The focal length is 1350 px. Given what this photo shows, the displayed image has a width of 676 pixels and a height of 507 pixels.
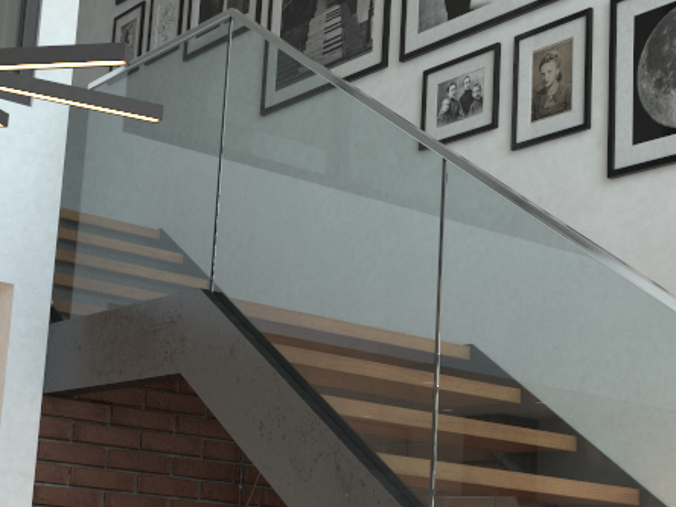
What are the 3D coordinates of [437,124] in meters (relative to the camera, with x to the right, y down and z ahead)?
(0.38, -0.50, 5.35)

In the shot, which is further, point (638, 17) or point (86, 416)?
point (86, 416)

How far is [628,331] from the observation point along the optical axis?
2.96m

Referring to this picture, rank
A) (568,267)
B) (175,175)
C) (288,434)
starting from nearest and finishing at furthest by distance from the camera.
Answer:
(568,267), (288,434), (175,175)

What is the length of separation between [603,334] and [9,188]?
9.03 ft

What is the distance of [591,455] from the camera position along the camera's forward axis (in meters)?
2.97

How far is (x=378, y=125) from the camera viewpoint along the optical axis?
3769 mm

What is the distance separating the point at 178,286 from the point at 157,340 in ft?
0.63

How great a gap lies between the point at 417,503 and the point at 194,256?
4.52 ft

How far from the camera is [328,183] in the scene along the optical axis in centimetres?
390

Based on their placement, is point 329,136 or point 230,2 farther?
point 230,2

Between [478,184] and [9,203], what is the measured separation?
2.26m

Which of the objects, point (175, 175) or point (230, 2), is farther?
point (230, 2)

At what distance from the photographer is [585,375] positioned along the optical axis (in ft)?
9.93

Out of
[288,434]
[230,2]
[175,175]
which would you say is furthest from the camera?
[230,2]

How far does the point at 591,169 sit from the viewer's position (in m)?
4.71

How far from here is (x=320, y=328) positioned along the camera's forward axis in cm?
380

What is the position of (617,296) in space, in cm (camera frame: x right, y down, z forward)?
(60, 9, 300)

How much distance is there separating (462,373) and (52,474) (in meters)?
2.20

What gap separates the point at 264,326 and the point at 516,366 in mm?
1039

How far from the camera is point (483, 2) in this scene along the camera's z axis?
5282 millimetres

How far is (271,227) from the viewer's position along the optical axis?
4.08 metres

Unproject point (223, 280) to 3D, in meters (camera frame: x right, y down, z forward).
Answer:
(-0.36, 0.09, 4.23)
